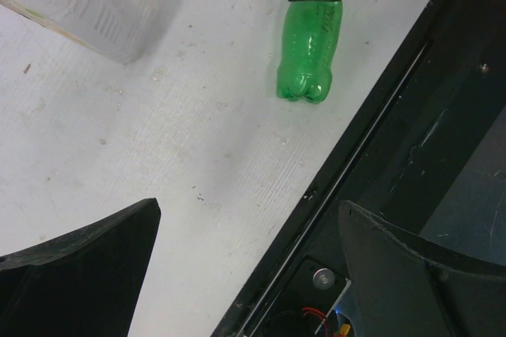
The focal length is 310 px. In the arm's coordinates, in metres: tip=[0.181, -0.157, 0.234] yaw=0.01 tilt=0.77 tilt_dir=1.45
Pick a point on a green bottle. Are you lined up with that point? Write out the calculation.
Green bottle: pixel (313, 19)
Where the gripper would land, going straight down: (233, 163)
Gap right in the picture ≈ 0.080 m
Gap up in the picture ≈ 0.150 m
Picture right, in the arm's axes = (cos(yaw), sin(yaw)) = (cos(0.01), sin(0.01)) = (1.000, 0.010)
Picture up, in the arm's axes = (-sin(yaw), cos(yaw)) = (-0.010, 1.000)
Move = gap right · picture right + gap up · picture up = 0.080 · (1.000, 0.010) + 0.150 · (-0.010, 1.000) = (0.079, 0.151) m
New position = tip + move = (0.181, -0.157) + (0.079, 0.151) = (0.260, -0.006) m
Length of the move = √(0.079² + 0.151²) = 0.170 m
Lined up (within 0.02 m)? 0.170 ≥ 0.02, so no
